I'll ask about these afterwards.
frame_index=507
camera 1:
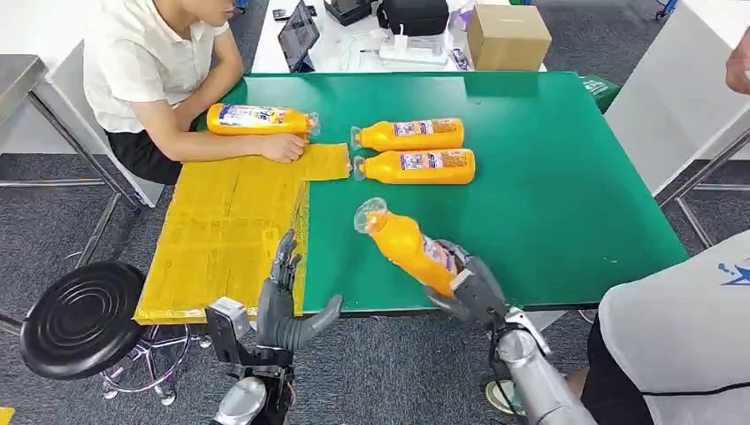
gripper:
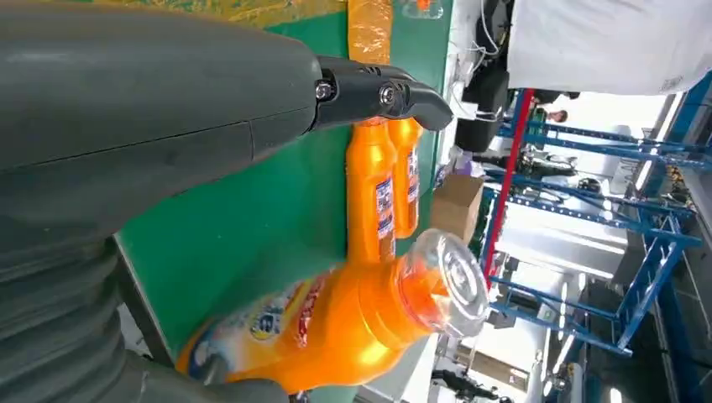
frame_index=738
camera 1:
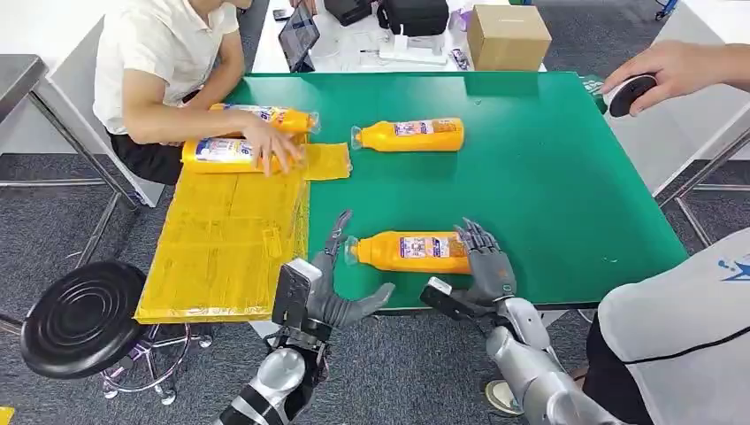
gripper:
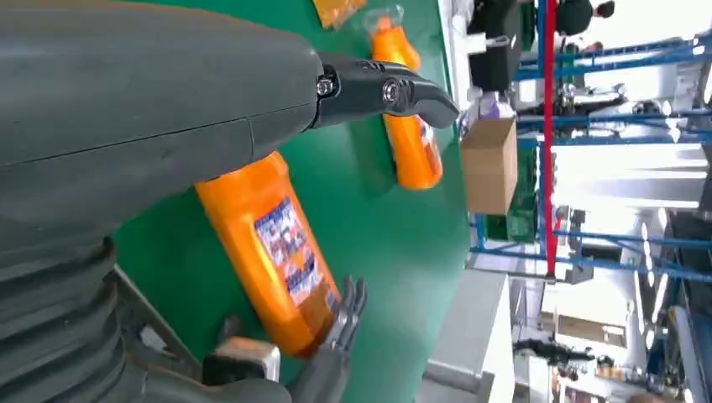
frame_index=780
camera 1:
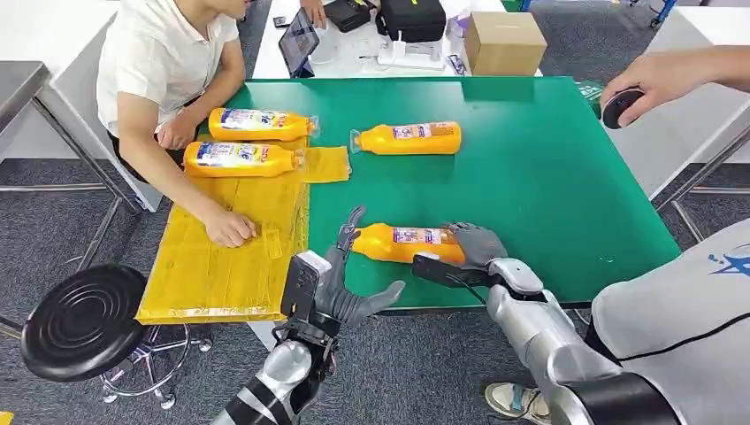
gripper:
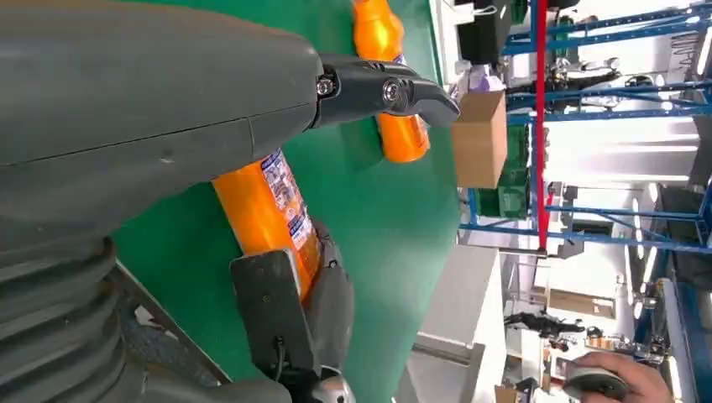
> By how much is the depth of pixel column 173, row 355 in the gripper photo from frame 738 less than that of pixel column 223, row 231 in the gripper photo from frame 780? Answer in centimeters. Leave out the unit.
5.9
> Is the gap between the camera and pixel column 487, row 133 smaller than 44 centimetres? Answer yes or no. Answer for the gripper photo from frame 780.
No
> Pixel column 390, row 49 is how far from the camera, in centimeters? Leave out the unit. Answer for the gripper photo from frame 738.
49.2
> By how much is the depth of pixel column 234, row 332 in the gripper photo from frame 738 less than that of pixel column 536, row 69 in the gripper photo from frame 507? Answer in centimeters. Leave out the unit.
75.6
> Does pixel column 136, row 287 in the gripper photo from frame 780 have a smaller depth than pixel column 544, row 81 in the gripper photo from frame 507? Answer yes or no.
Yes
